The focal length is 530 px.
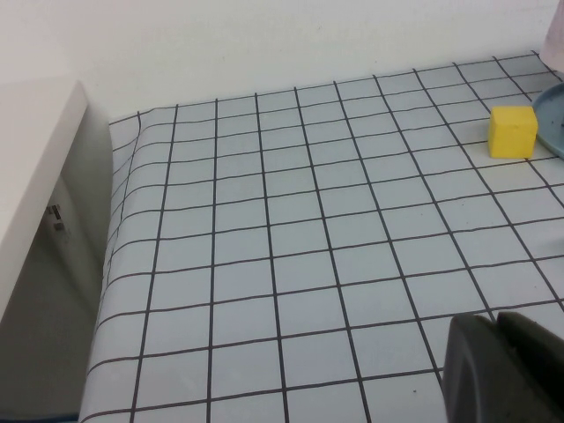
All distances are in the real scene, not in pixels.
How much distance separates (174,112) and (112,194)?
15.1 cm

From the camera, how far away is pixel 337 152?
0.569 m

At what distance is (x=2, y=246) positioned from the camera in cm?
42.2

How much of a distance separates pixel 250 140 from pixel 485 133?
0.252m

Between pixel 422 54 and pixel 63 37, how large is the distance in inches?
17.17

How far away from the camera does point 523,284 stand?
1.323 ft

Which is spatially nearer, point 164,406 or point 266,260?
point 164,406

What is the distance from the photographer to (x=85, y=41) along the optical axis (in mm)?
633

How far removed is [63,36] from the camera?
62.6cm

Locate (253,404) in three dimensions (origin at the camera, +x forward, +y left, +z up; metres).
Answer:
(0.349, 0.020, -0.121)

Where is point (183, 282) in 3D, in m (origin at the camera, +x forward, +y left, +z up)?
(0.440, 0.083, -0.054)

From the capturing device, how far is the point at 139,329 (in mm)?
406

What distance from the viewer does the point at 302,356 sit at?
374mm

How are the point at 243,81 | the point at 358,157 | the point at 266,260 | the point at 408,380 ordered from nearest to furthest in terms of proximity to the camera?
the point at 408,380 < the point at 266,260 < the point at 358,157 < the point at 243,81

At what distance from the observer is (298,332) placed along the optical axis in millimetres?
389

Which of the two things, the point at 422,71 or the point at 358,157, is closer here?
the point at 358,157

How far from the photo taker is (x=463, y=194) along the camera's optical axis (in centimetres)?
49.3

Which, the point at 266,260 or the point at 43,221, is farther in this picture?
the point at 43,221

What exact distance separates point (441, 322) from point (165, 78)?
45.9 centimetres

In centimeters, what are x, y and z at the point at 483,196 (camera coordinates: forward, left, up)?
(48.6, -17.9, 1.8)

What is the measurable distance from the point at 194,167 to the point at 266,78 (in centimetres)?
18.1

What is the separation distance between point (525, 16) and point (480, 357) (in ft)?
2.269

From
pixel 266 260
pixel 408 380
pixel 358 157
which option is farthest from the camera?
pixel 358 157
